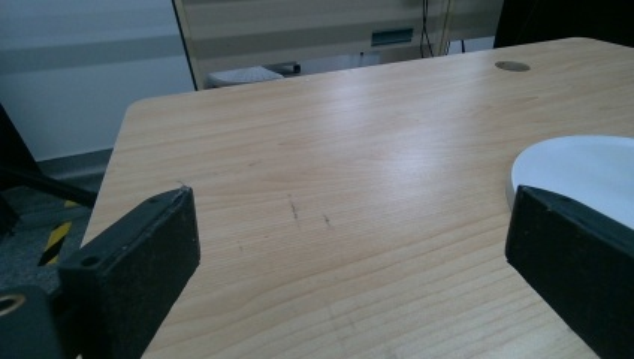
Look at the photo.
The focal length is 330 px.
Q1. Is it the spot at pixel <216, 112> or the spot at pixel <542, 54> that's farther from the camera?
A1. The spot at pixel <542, 54>

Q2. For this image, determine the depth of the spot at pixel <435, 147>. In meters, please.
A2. 0.313 m

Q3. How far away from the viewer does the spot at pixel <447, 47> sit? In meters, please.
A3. 1.551 m

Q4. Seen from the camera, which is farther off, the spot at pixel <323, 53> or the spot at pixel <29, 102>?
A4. The spot at pixel <323, 53>

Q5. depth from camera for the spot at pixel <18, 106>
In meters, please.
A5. 1.149 m

